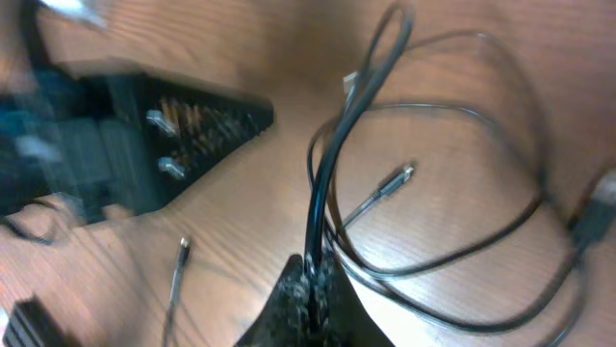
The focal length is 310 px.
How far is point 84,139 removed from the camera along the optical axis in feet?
0.41

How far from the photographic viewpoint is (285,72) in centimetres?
29.0

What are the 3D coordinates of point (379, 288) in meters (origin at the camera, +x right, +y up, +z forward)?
(0.054, -0.084, 0.224)

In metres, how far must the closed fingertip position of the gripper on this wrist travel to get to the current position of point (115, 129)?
0.10

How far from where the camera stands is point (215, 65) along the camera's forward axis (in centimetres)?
33.5

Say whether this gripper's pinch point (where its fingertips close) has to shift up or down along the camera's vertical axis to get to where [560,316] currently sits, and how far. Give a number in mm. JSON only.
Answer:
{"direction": "down", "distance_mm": 47}

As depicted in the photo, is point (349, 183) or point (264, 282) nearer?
point (349, 183)

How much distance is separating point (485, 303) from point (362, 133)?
14.1 cm

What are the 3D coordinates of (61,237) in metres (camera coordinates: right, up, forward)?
(-0.343, -0.092, 0.435)

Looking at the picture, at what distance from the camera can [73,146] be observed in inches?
4.89

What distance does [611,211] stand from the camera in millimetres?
172

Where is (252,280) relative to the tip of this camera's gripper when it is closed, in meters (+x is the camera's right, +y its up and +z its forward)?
(-0.046, -0.061, 0.182)

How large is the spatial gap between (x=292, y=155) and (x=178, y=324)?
20.7cm

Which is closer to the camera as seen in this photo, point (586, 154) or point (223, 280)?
point (586, 154)

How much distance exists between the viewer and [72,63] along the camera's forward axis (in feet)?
1.60

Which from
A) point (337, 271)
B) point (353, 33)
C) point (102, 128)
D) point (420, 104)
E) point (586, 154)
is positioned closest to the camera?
point (337, 271)

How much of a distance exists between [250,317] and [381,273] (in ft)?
0.41

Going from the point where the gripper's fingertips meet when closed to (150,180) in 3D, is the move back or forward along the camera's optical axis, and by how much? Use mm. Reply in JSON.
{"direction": "forward", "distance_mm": 42}

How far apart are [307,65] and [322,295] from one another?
24.4cm

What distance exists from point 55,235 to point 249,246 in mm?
348

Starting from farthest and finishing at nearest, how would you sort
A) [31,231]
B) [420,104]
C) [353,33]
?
[31,231] → [353,33] → [420,104]

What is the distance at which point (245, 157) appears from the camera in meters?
0.30

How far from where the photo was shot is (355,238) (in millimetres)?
237

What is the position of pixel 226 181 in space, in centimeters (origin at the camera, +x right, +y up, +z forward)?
(-7.7, -0.9, 30.6)

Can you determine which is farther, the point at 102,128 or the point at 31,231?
the point at 31,231

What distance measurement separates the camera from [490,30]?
8.38 inches

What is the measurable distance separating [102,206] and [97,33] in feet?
1.49
